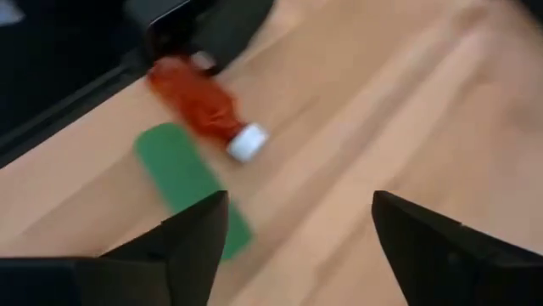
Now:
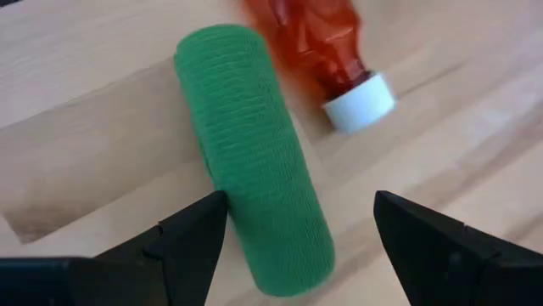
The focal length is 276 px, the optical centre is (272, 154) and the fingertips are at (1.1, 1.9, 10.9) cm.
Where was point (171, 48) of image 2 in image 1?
[132, 145]
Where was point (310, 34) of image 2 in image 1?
[208, 114]
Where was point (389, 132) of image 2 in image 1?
[276, 155]
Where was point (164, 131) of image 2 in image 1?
[135, 192]
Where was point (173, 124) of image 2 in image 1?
[140, 186]
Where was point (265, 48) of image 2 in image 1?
[183, 131]
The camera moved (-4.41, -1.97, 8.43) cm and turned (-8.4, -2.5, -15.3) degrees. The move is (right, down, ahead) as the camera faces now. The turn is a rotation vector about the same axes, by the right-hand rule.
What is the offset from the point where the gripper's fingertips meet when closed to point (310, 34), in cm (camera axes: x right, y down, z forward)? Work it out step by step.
Match in image 1: (208, 114)
Lens distortion: small
Corrected for the turn = (208, 114) rotated by (8.4, 2.5, 15.3) degrees = (237, 58)
Parallax in x = 237 - 310 = -73 px
Pixels from centre = 237 - 272 = -35 px
Depth = (focal length * move right - pixels from centre * move ahead) / parallax = (276 * (-4.41) - (-35) * 8.43) / (-73) = (-1217.16 - (-295.05)) / (-73) = -922.11 / (-73) = 12.6 cm
Right of the camera = (x - centre x) * depth / focal length = (310 - 272) * 12.6 / 276 = 1.7 cm
Down from the camera = (y - centre y) * depth / focal length = (34 - 154) * 12.6 / 276 = -5.5 cm
From the fingertips = (right, down, depth) - fingertips = (1.7, -5.5, 12.6) - (1.1, 1.9, 10.9) = (0.6, -7.4, 1.7) cm
Between the fingers? no
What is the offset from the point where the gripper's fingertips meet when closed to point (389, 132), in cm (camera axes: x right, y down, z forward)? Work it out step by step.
Match in image 1: (276, 155)
Lens distortion: small
Corrected for the turn = (276, 155) rotated by (8.4, 2.5, 15.3) degrees = (293, 117)
Parallax in x = 293 - 389 = -96 px
Pixels from centre = 293 - 272 = 21 px
Depth = (focal length * move right - pixels from centre * move ahead) / parallax = (276 * (-4.41) - 21 * 8.43) / (-96) = (-1217.16 - 177.03) / (-96) = -1394.19 / (-96) = 14.5 cm
Right of the camera = (x - centre x) * depth / focal length = (389 - 272) * 14.5 / 276 = 6.1 cm
Down from the camera = (y - centre y) * depth / focal length = (132 - 154) * 14.5 / 276 = -1.2 cm
From the fingertips = (right, down, depth) - fingertips = (6.1, -1.2, 14.5) - (1.1, 1.9, 10.9) = (5.0, -3.1, 3.6) cm
Between the fingers? no
